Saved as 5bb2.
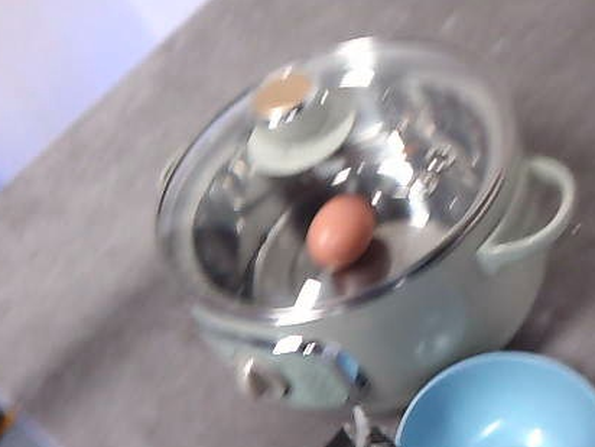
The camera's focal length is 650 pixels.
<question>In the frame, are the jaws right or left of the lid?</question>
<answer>left</answer>
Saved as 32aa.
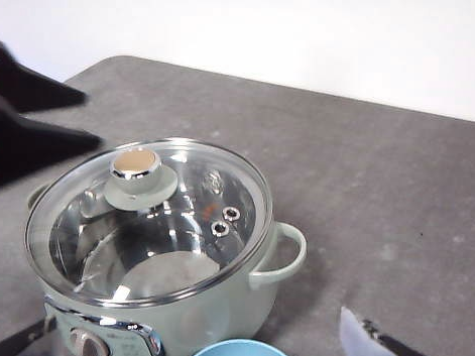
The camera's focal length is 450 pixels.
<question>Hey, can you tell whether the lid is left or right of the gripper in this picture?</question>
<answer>left</answer>
